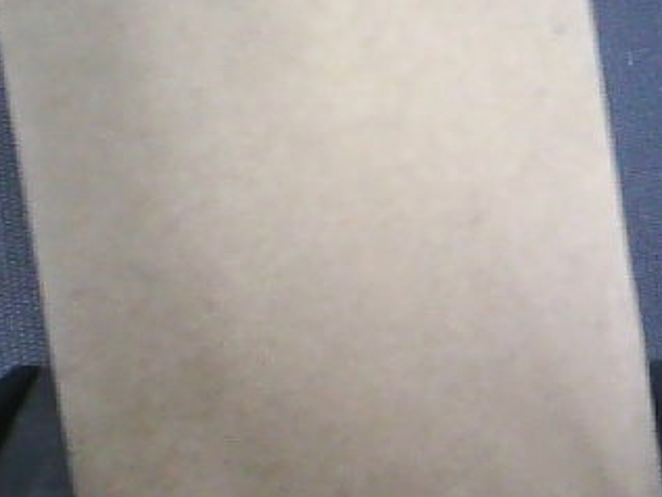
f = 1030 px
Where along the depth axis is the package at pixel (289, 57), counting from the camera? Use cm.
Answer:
8.4 centimetres
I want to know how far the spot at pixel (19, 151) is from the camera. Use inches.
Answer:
3.4 inches
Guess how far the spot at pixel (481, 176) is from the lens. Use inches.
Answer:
3.4 inches
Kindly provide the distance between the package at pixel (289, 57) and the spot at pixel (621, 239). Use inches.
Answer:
1.3 inches
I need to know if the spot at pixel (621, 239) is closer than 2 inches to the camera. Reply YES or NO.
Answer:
NO
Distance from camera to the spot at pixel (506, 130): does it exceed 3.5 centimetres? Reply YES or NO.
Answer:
YES
